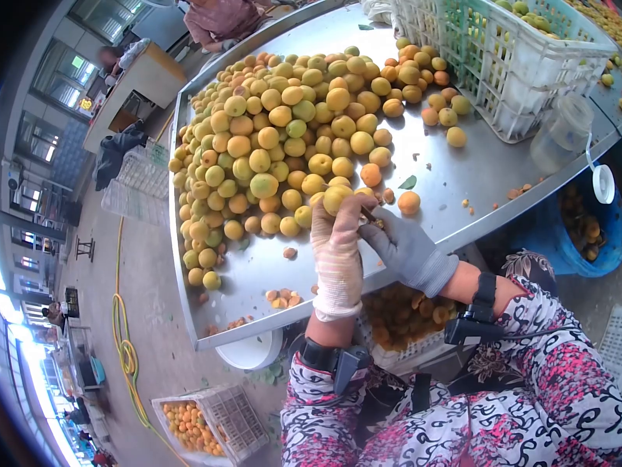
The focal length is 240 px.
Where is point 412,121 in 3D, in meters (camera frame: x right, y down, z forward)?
(0.211, -0.241, 0.436)

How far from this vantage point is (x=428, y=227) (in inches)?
14.77

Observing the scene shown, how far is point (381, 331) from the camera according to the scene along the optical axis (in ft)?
1.945

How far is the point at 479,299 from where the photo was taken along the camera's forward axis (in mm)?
206

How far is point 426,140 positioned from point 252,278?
46.4 centimetres

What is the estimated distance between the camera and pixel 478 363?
27.5 cm

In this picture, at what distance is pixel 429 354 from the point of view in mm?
420

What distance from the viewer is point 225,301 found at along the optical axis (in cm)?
52.0

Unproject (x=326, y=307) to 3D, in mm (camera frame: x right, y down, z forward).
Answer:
(17, 84, 264)

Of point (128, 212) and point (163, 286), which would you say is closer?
point (128, 212)

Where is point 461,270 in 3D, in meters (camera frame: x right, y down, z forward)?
(0.168, 0.042, 0.226)

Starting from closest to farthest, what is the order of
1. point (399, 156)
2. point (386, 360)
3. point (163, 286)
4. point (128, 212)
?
point (399, 156) → point (386, 360) → point (128, 212) → point (163, 286)

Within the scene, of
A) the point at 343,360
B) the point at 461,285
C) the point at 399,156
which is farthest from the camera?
the point at 399,156

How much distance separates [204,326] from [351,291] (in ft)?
1.460

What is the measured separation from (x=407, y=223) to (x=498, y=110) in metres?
0.332

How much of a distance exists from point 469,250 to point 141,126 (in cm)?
307.9

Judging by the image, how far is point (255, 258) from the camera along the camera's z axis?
0.508 m

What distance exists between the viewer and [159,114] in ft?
5.752

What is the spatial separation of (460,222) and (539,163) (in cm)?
22.7

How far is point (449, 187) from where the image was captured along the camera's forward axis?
375 millimetres

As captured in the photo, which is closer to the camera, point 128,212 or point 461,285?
point 461,285

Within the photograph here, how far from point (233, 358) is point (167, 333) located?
79.8cm

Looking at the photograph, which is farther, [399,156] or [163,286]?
[163,286]
